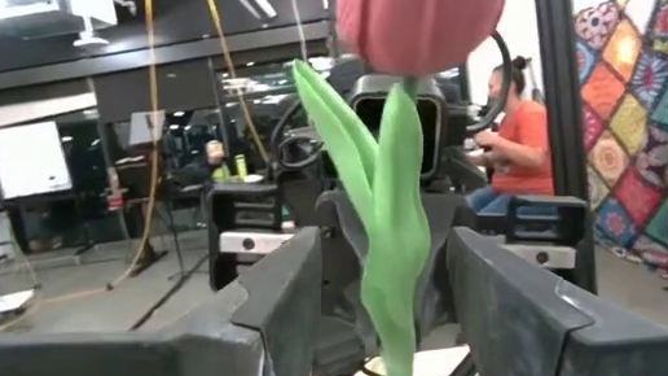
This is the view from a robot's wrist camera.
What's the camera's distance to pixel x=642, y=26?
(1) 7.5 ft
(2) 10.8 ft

1

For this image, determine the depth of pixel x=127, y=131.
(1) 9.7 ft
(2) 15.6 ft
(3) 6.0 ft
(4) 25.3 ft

2

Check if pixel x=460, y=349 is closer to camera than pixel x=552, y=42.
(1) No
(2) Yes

1

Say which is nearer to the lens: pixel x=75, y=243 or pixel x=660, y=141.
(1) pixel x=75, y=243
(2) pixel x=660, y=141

2

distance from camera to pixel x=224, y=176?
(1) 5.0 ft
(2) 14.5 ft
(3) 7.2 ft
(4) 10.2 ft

2

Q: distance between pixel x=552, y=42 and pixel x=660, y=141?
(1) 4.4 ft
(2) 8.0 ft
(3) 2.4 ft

2

